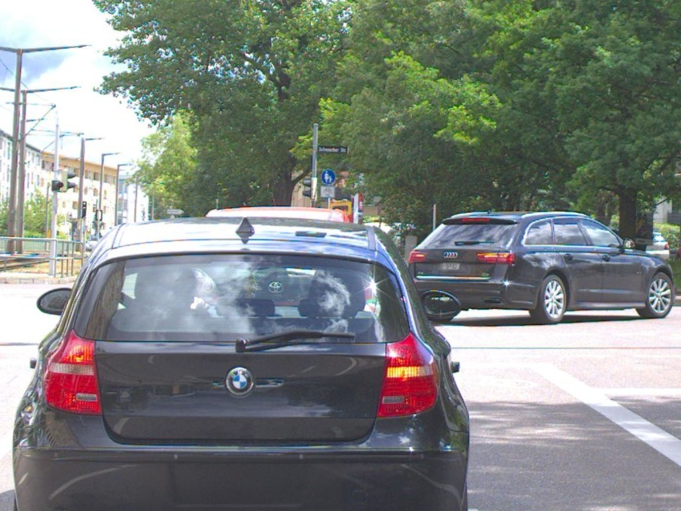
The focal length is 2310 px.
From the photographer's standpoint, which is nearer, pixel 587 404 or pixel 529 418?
pixel 529 418

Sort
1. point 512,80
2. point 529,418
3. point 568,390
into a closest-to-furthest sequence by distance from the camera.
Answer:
point 529,418, point 568,390, point 512,80

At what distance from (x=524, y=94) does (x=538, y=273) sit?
32.0 metres

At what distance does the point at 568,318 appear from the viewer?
29023 millimetres

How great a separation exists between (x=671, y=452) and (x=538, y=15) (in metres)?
47.8

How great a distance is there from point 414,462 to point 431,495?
13 cm

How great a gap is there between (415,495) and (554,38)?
53162 mm

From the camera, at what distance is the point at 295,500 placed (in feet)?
26.0

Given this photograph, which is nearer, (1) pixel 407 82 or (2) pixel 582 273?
(2) pixel 582 273

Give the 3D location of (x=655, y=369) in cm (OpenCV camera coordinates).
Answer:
(286, 103, 2100)

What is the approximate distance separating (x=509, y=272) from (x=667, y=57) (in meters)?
24.0

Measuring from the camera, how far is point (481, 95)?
196 feet

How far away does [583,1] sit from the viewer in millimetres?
60206

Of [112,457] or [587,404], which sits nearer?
[112,457]

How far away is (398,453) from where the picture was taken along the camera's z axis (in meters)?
8.00

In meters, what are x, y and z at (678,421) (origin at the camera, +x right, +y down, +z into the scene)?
(2.35, 1.15, 16.04)

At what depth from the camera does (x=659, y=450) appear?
14194mm

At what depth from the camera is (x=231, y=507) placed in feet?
26.1

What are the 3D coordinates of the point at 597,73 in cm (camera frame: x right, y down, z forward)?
(638, -448, 5716)

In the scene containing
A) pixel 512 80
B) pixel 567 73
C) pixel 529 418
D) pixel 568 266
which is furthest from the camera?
pixel 512 80

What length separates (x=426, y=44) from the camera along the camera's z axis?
68.1 meters

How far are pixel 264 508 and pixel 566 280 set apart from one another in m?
21.4

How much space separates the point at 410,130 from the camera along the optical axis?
65.8 m
